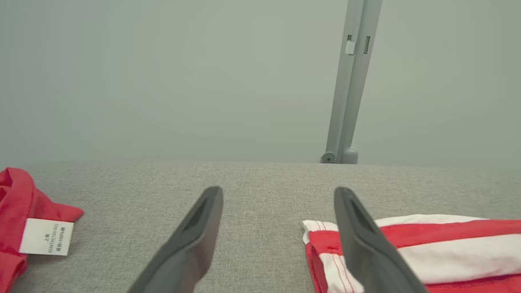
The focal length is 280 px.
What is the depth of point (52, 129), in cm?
62.6
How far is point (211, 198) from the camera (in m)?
0.097
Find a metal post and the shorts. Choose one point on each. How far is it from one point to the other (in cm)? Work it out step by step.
Metal post: pixel (351, 70), depth ~ 60.4 cm
Shorts: pixel (474, 281), depth ~ 19.1 cm
Gap across the image ~ 31.2 cm
Depth gap = 60.4 - 19.1 = 41.3 cm
Distance = sqrt(gap across the image**2 + depth gap**2) = sqrt(31.2**2 + 41.3**2) = 51.8 cm
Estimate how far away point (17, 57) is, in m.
0.543
